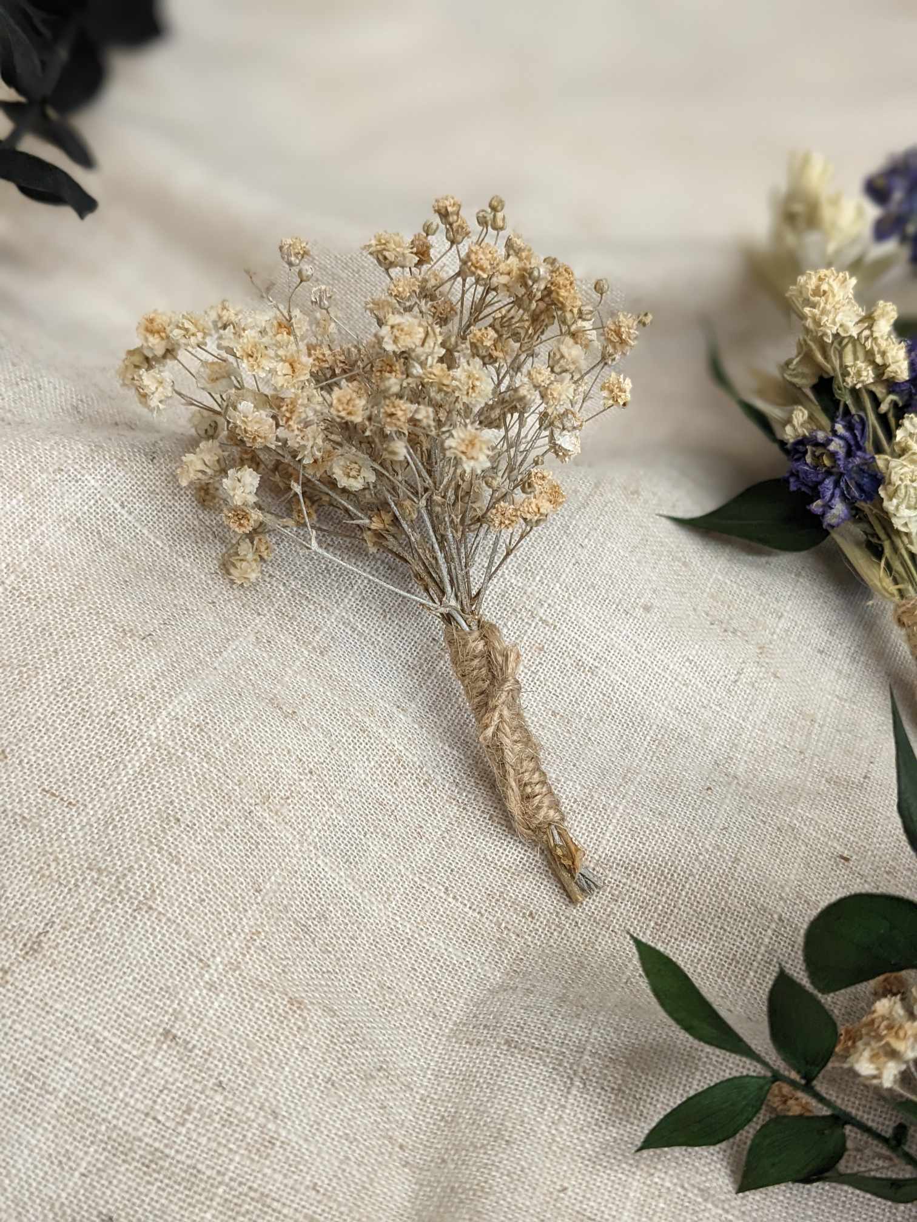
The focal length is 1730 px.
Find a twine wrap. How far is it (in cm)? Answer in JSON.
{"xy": [516, 749], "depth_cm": 27.6}
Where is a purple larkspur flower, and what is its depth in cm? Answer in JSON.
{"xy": [834, 470], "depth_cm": 29.7}
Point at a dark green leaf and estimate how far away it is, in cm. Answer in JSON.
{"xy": [766, 518], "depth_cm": 31.3}
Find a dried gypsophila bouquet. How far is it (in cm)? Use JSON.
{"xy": [405, 440], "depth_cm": 26.1}
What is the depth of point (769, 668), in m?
0.30
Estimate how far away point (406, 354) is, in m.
0.26
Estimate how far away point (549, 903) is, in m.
0.28
